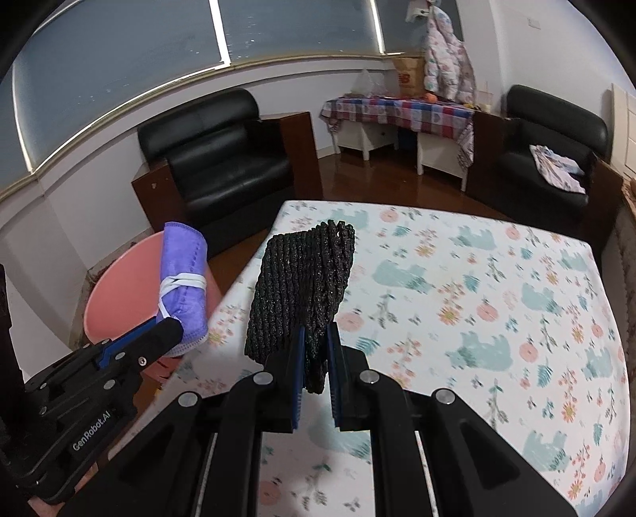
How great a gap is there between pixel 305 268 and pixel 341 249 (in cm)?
2.5

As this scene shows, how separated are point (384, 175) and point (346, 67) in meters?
1.172

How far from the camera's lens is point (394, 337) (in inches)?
8.03

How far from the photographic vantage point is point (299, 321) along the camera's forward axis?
0.423ft

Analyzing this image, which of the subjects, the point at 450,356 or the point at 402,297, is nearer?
the point at 450,356

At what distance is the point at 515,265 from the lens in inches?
8.95

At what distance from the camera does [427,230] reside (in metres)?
0.297

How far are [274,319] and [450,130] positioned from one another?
1.518 metres

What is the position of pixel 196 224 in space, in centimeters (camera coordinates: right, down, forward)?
(-54.9, -20.9, 100.7)

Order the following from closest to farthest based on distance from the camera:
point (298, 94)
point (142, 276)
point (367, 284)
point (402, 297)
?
1. point (402, 297)
2. point (367, 284)
3. point (142, 276)
4. point (298, 94)

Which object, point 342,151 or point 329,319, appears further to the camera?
point 342,151

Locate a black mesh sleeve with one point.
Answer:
[306,286]

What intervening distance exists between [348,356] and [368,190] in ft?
4.964

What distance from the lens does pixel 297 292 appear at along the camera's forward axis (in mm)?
144

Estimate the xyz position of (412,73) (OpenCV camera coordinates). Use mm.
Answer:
(698, -1434, 1256)

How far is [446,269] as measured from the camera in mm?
248

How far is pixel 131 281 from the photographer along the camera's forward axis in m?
0.346

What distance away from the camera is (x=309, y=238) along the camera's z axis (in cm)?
15.3
